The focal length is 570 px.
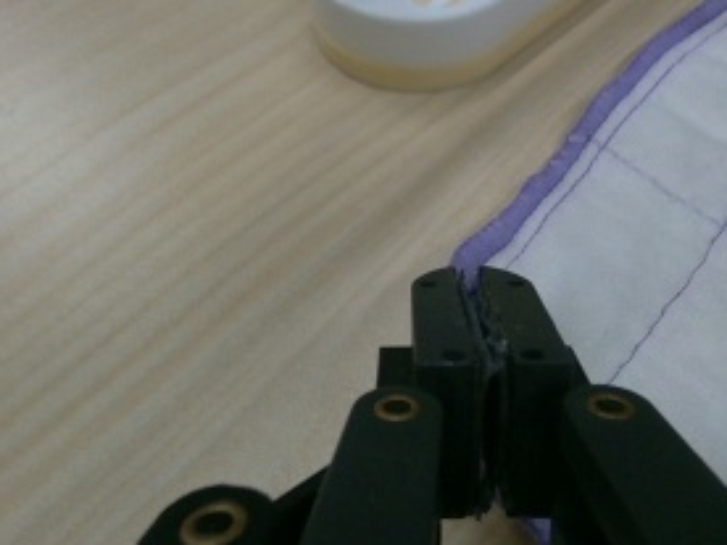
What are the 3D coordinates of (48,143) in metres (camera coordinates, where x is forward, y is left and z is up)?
(0.172, 0.089, 0.037)

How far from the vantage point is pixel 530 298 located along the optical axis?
92 millimetres

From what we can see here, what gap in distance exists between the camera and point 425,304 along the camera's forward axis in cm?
9.4

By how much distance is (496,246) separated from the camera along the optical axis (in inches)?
5.55

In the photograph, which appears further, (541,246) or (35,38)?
(35,38)

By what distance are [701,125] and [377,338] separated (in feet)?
0.36

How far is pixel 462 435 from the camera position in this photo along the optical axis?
3.03 inches

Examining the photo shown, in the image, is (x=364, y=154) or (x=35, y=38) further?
(x=35, y=38)

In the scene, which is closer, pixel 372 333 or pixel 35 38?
pixel 372 333

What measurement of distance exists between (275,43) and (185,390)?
11.4 centimetres

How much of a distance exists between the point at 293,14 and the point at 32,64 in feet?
0.27

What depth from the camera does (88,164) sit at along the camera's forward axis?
167 mm

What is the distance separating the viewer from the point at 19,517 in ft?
0.40

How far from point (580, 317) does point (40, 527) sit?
4.81 inches

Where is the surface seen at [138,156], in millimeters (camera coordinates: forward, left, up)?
(167, 63, 33)

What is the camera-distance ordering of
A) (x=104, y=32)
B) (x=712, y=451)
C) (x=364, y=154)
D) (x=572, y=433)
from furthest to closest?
(x=104, y=32) → (x=364, y=154) → (x=712, y=451) → (x=572, y=433)

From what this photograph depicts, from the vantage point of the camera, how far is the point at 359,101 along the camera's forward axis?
0.557ft

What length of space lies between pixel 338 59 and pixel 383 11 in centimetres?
2.7

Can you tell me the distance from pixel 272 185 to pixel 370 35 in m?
0.05

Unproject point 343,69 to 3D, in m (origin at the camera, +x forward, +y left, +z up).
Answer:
(0.174, 0.006, 0.061)

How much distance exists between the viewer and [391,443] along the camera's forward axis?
0.213 feet

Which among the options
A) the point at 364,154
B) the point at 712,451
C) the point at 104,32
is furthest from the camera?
the point at 104,32

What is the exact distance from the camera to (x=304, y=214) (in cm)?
15.2
